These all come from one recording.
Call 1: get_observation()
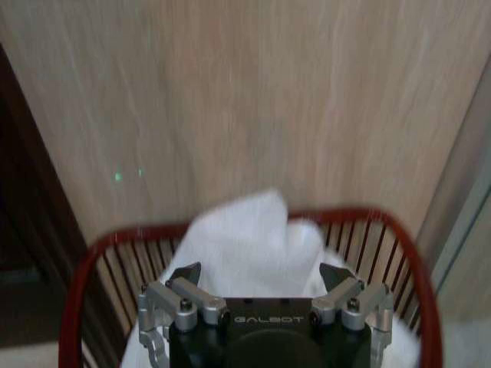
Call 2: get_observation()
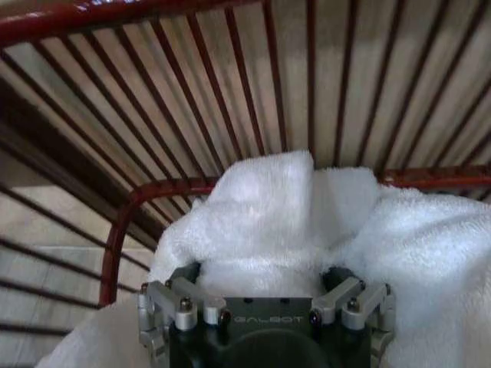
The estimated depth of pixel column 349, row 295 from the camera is 0.142m.
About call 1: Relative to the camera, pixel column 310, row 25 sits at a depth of 0.227m.
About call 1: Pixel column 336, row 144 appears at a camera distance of 0.282m.
